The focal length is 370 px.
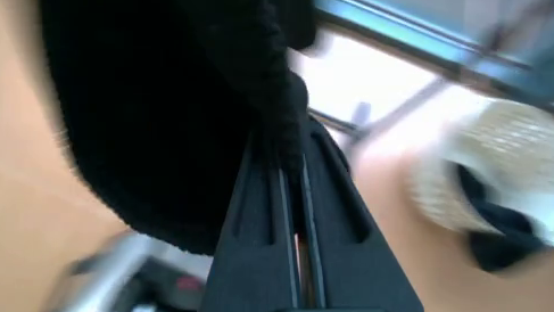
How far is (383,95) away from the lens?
1.329 m

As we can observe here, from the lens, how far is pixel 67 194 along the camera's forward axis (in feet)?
3.815

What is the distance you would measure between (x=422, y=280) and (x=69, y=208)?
1.176 meters

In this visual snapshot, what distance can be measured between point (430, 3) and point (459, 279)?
0.920m

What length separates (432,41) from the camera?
4.337ft

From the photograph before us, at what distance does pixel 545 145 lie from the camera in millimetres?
1093

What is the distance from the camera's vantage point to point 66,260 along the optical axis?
1120 mm

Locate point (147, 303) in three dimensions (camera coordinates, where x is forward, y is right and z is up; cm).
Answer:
(93.2, -33.4, -37.9)

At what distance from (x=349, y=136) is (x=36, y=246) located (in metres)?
1.083

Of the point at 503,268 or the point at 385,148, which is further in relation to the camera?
the point at 385,148

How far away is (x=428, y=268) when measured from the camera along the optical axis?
1.242m

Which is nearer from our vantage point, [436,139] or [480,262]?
[480,262]

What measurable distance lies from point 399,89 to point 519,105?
1.342 feet

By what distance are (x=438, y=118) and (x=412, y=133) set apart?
117mm

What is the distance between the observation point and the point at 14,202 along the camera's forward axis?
113.2 cm

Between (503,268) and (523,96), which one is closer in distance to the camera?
(503,268)

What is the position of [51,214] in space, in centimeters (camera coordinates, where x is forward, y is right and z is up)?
(114.0, -72.7, -18.9)

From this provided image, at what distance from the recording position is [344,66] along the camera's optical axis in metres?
1.340

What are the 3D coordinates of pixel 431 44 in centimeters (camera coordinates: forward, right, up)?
(131.8, 55.2, 39.8)

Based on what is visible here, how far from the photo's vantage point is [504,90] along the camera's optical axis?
1345 millimetres

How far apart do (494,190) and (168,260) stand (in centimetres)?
109.2
